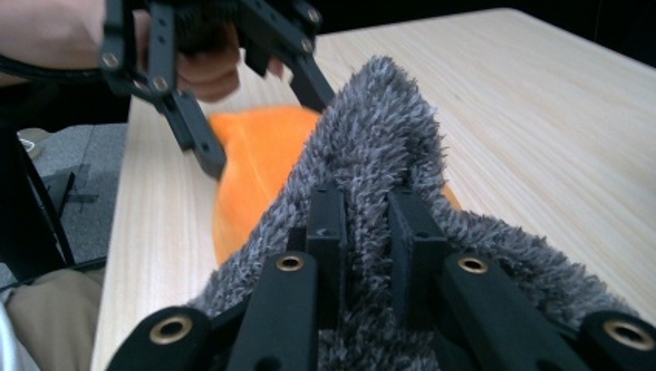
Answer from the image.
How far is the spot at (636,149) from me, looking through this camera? Approximately 30.0 centimetres.
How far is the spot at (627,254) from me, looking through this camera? Approximately 22.2 centimetres.
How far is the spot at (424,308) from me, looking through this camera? Approximately 7.4 centimetres.
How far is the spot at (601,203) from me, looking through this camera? Approximately 25.4 centimetres.
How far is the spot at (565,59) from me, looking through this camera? Approximately 43.0 centimetres.
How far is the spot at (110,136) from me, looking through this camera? Approximately 150.2 centimetres.
